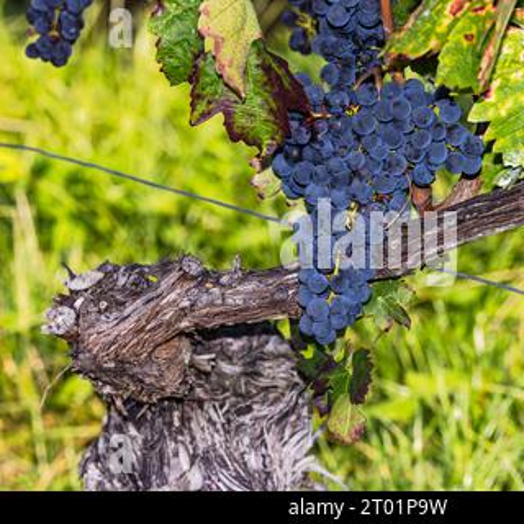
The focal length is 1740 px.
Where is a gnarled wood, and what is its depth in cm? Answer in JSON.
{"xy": [198, 295], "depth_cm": 108.5}
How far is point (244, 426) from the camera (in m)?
1.227
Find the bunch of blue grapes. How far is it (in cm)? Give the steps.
Position in the image: (364, 179)
Endpoints: (302, 329), (410, 81)
Apparent size = √((410 − 302)² + (329 − 81)²) = 270 px
Actual size ≈ 15.8 cm
Distance from the camera = focal length × actual size / apparent size = 1740 × 15.8 / 270 = 101.8 cm
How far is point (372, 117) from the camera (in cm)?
100.5
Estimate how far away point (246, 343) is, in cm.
121.8
